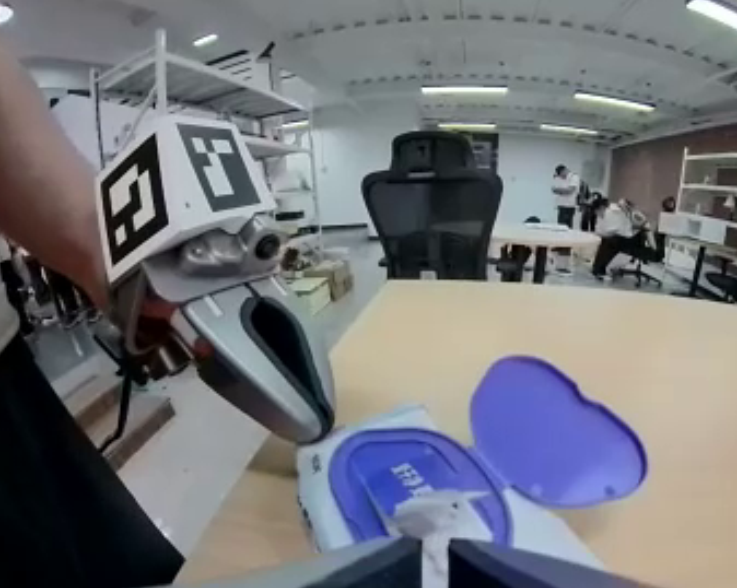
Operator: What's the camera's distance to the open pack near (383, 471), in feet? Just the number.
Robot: 0.5
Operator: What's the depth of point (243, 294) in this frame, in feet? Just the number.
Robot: 0.7
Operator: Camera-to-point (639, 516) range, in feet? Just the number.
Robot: 0.4
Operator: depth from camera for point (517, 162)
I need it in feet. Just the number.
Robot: 17.7
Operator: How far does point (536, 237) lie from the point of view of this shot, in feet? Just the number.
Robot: 5.0
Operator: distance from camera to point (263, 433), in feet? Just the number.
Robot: 4.9
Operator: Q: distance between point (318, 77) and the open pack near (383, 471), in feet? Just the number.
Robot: 19.9
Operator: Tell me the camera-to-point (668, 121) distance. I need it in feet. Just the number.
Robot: 14.1
